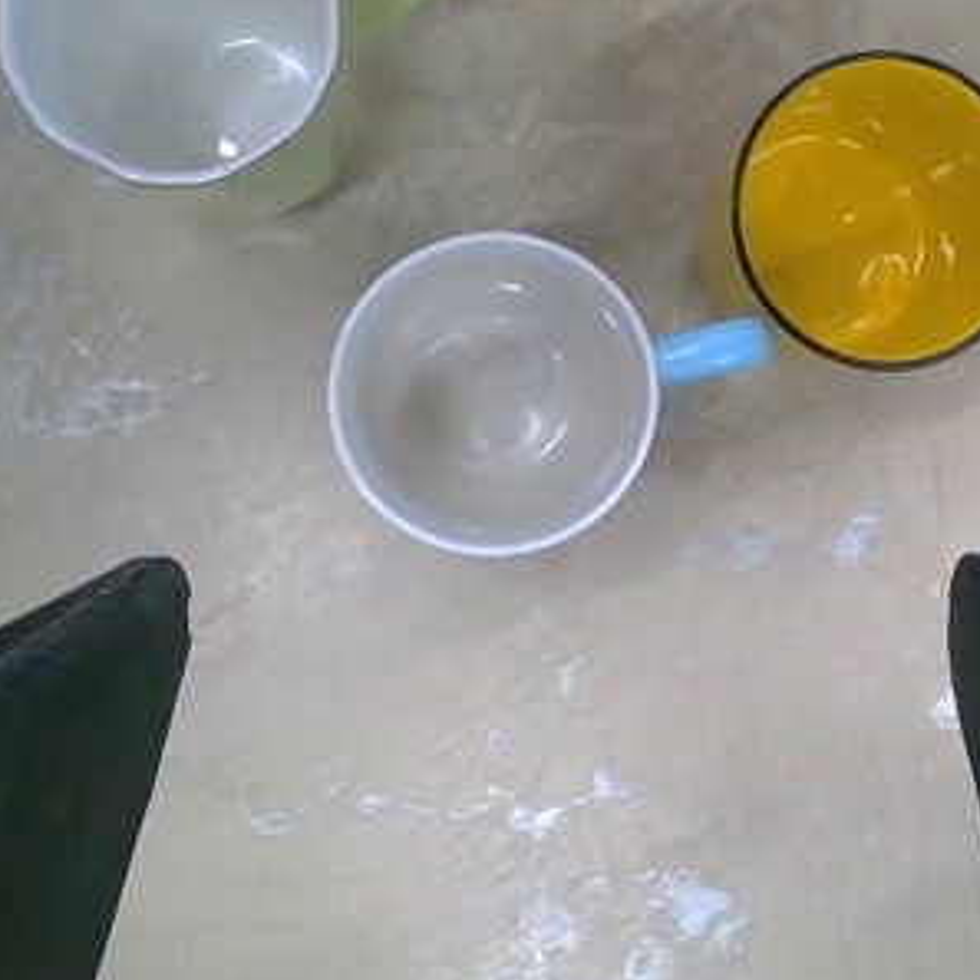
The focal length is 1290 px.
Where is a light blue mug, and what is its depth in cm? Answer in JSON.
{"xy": [499, 377], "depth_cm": 41.8}
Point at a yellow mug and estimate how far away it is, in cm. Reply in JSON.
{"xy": [879, 212], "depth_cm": 43.8}
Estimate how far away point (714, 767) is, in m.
0.433
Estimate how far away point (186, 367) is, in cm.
41.7
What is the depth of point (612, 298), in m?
0.331
